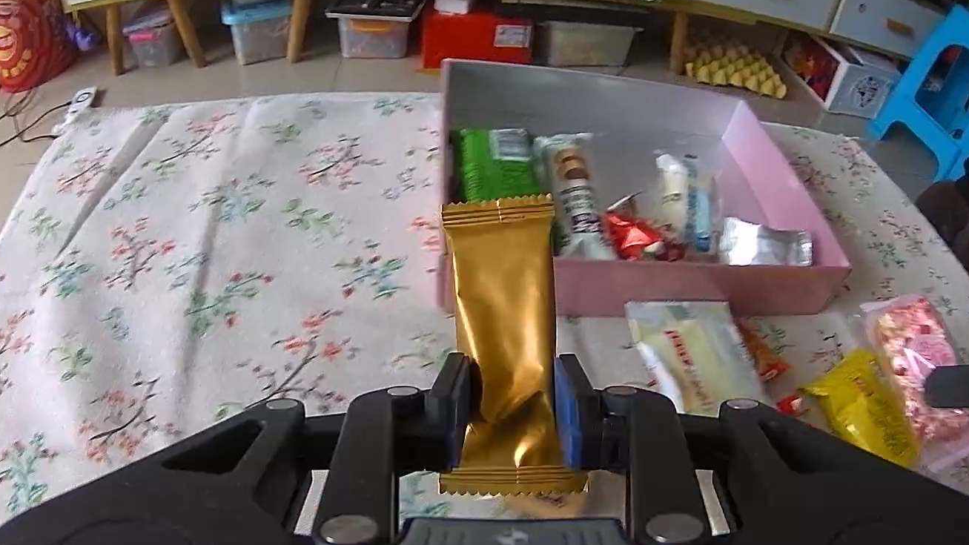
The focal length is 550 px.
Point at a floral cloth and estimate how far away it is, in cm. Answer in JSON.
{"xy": [183, 265], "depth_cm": 27.6}
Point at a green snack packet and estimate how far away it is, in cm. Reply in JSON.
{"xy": [492, 159], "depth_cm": 30.8}
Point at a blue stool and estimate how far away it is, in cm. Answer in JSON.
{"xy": [953, 118], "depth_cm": 122.8}
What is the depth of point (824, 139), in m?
0.497
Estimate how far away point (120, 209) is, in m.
0.297
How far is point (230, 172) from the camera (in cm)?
33.3
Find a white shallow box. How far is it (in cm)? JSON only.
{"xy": [850, 81], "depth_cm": 120.9}
